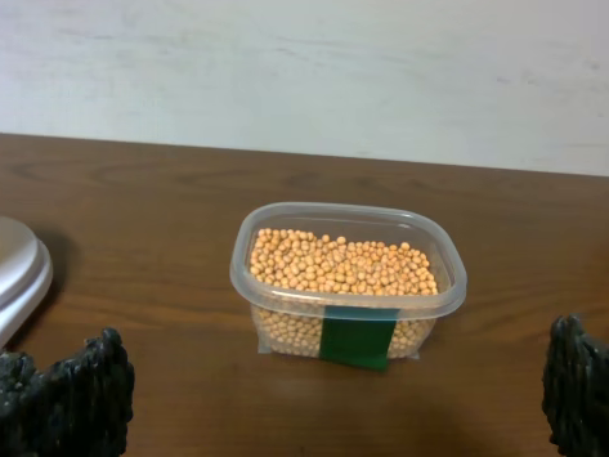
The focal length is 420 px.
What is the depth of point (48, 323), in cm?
30.7
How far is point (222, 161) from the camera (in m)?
0.573
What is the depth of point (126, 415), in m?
0.097
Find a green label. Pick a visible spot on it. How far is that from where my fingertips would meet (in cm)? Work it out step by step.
Where the fingertips would meet: pixel (327, 376), depth ≈ 9.5 cm
Green label: pixel (356, 340), depth ≈ 27.8 cm
Ahead = object depth − fingertip depth = 27.8 − 9.5 = 18.3 cm
Right of the fingertips ≈ 1.9 cm
Down from the fingertips ≈ 4.3 cm
Straight-line distance = √(ahead² + right² + down²) = √(18.3² + 1.9² + 4.3²) = 18.9 cm
